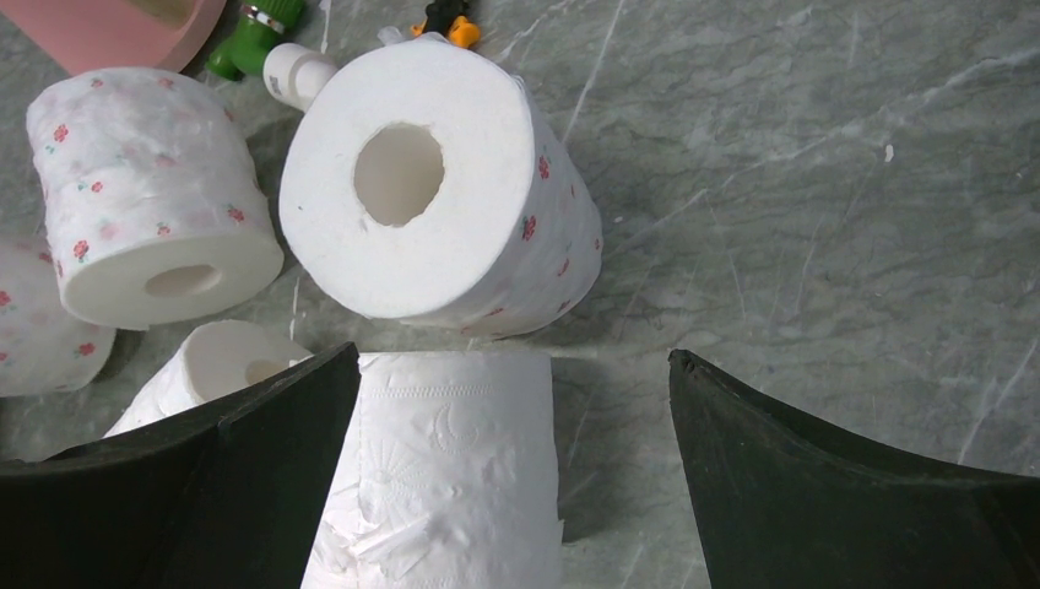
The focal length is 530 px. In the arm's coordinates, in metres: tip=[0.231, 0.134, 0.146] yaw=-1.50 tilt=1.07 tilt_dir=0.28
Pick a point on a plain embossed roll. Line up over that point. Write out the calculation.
Plain embossed roll: pixel (438, 518)
Where the gripper would land: (613, 368)
Error right in the image ≈ -0.043 m
Error up in the image ≈ -0.055 m
Image right, in the arm's axes = (cos(yaw), sin(yaw)) = (cos(-1.50), sin(-1.50)) = (0.071, -0.997)
Image up, in the arm's axes = (-sin(yaw), cos(yaw)) = (0.997, 0.071)
Move = error right × image right + error up × image up = -0.043 × (0.071, -0.997) + (-0.055) × (0.997, 0.071) = (-0.058, 0.039) m
Goal = tip + move = (0.231, 0.134) + (-0.058, 0.039) = (0.173, 0.173) m
Distance to move = √((-0.058)² + 0.039²) = 0.070 m
Lined up already (within 0.02 m)? 0.070 ≥ 0.02, so no
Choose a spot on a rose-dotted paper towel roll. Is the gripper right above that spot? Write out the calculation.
Rose-dotted paper towel roll: pixel (161, 233)
Where the gripper would land: (613, 368)
Error right in the image ≈ -0.210 m
Error up in the image ≈ 0.066 m
Image right, in the arm's axes = (cos(yaw), sin(yaw)) = (cos(-1.50), sin(-1.50)) = (0.071, -0.997)
Image up, in the arm's axes = (-sin(yaw), cos(yaw)) = (0.997, 0.071)
Move = error right × image right + error up × image up = -0.210 × (0.071, -0.997) + 0.066 × (0.997, 0.071) = (0.051, 0.214) m
Goal = tip + move = (0.231, 0.134) + (0.051, 0.214) = (0.282, 0.348) m
Distance to move = √(0.051² + 0.214²) = 0.220 m
Lined up (within 0.02 m)? 0.220 ≥ 0.02, so no
